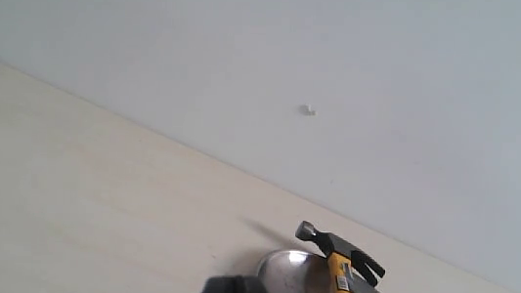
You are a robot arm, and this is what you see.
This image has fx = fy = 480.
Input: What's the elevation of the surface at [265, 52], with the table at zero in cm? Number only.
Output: 16.6
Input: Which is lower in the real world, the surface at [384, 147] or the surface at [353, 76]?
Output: surface at [384, 147]
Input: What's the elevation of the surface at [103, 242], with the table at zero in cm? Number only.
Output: 0.0
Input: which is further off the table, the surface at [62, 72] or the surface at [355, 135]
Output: surface at [355, 135]
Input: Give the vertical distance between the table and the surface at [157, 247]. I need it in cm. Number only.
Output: 0.0
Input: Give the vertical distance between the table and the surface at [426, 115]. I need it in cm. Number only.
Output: 18.6
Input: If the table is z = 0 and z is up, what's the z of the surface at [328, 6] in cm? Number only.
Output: 24.8
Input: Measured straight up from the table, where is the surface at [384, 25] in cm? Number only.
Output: 25.8
